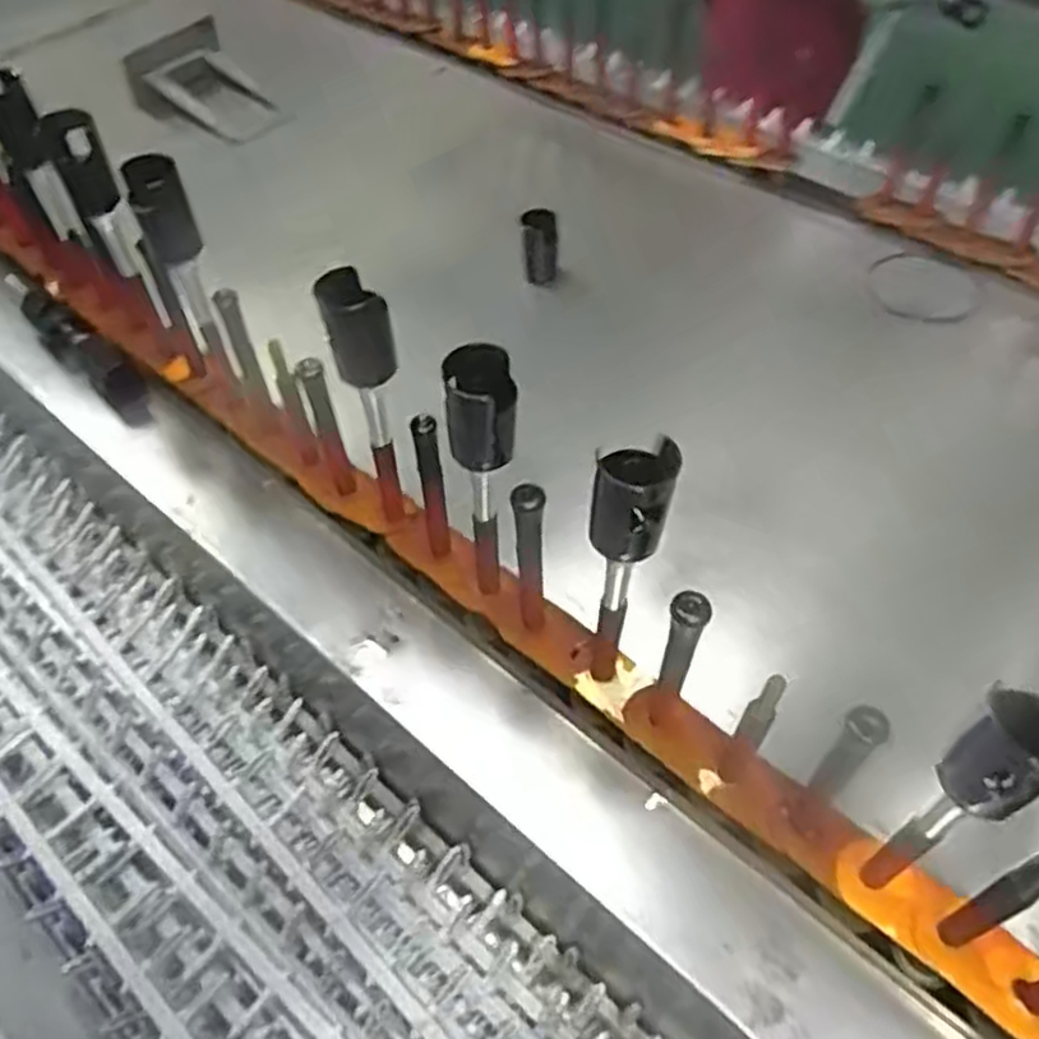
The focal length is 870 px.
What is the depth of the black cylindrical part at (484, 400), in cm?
51.4
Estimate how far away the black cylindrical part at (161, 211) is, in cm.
63.9
